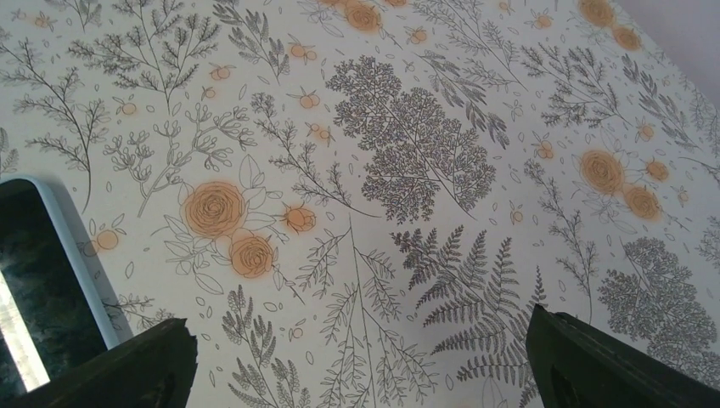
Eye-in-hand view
Operator: For someone standing behind the camera and looking the same way, is the phone at (x=56, y=327) to their right or left?
Robot: left
Operator: Would a gripper starting at the right edge of the image have more or less risk of hitting the phone at (x=56, y=327) than one at the left edge?
Robot: less
